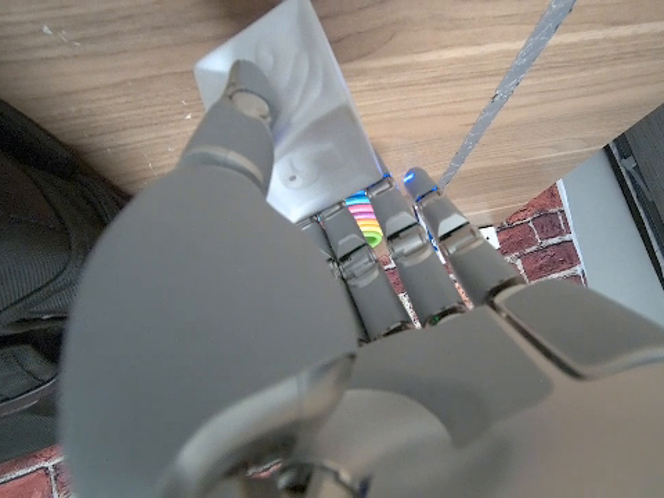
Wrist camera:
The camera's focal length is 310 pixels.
the depth at point [181, 62] in m? Answer in a sentence.
The distance between the lens and point [181, 62] is 0.181 metres.
depth of point [435, 75]
Use m. Answer in a sentence.
From the lens, point [435, 75] is about 0.221 metres away.
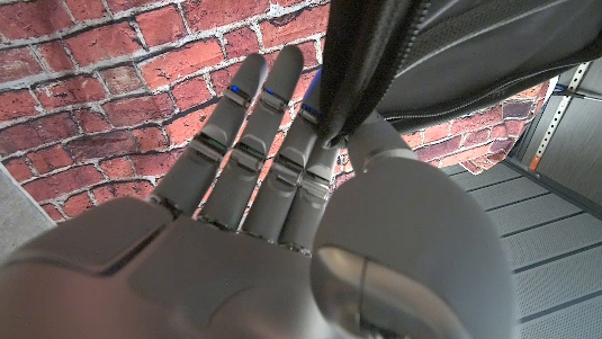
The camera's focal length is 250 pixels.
the depth at point [578, 123] in m? Answer in a sentence.
The distance between the lens and point [578, 123] is 1.709 metres.
depth of point [172, 5]
Use m. Answer in a sentence.
From the lens, point [172, 5] is about 0.503 metres away.
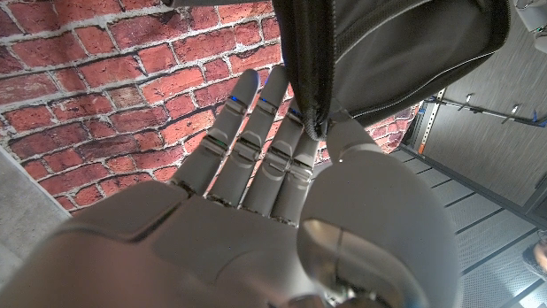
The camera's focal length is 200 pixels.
the depth at point [156, 82] in m? Answer in a sentence.
The distance between the lens and point [156, 82] is 0.605 metres.
depth of point [108, 51]
Use m. Answer in a sentence.
From the lens, point [108, 51] is about 0.547 metres away.
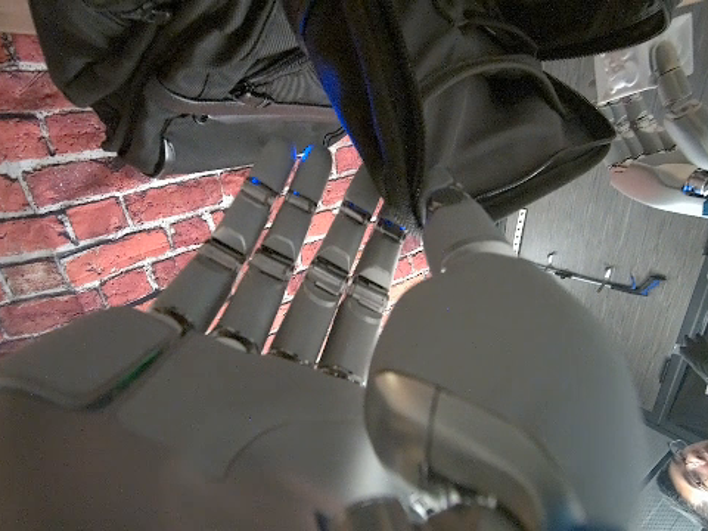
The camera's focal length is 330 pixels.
the depth at point [286, 106] in m? Answer in a sentence.
The distance between the lens and point [286, 106] is 0.263 metres.
depth of point [252, 39]
Use m. Answer in a sentence.
From the lens, point [252, 39] is about 0.171 metres away.
